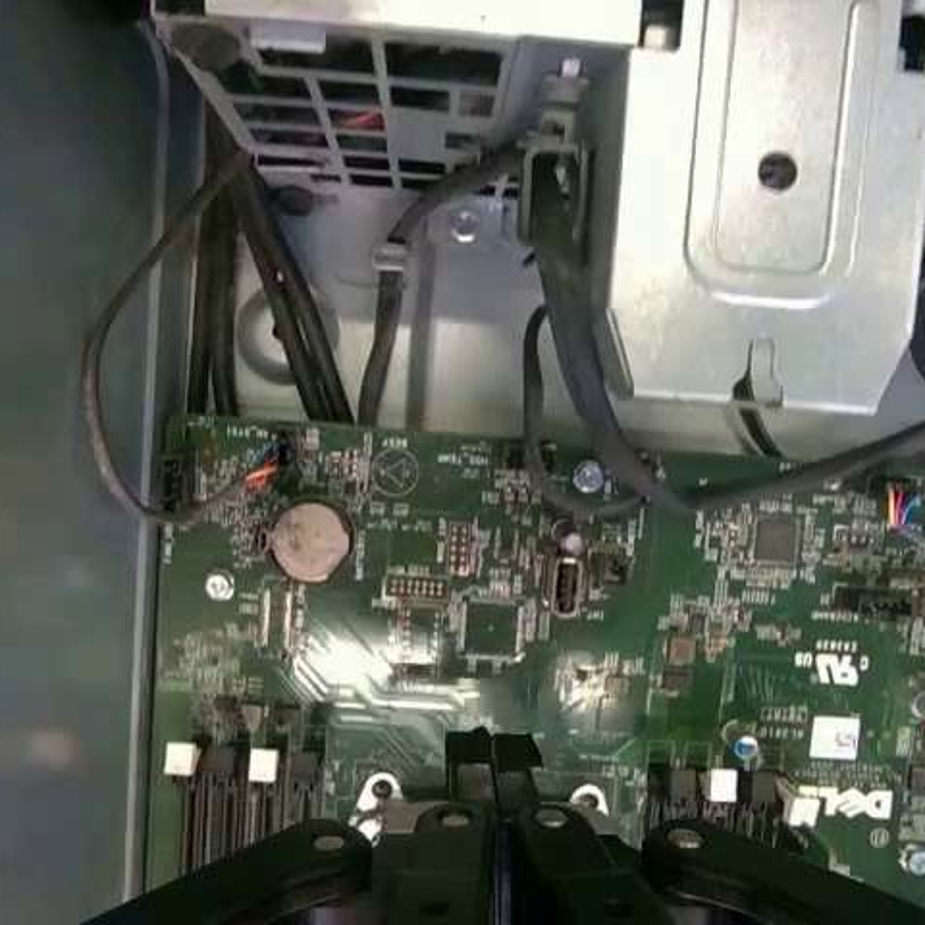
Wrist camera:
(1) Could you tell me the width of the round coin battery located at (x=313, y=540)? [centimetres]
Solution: It measures about 2.2 centimetres.
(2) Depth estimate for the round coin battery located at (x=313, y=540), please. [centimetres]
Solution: It's 19.7 centimetres away.
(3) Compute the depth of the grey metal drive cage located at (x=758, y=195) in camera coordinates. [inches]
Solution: It's 4.6 inches away.
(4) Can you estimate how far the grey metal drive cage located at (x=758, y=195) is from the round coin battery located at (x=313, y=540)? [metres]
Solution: roughly 0.130 metres
